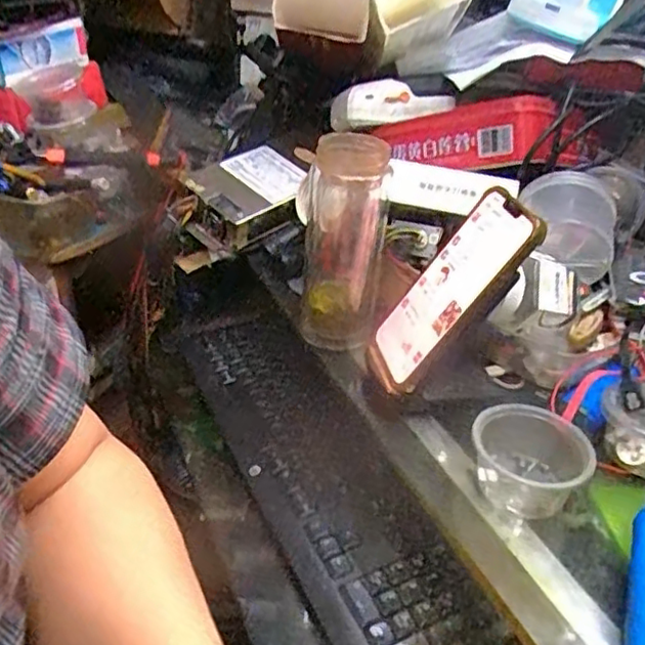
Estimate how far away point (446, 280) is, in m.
0.480
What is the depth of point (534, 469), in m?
0.422
